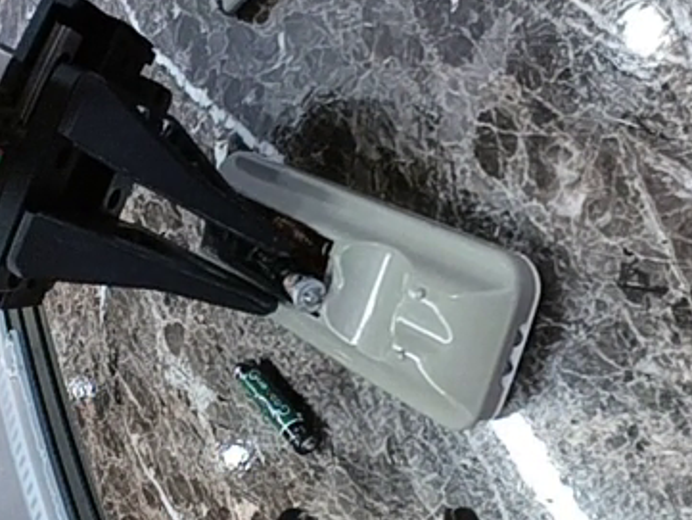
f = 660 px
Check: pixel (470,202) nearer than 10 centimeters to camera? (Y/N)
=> N.
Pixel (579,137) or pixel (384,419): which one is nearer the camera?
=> Pixel (579,137).
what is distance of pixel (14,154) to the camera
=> 17.4 centimeters.
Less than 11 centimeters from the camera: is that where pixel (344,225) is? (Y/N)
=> N.
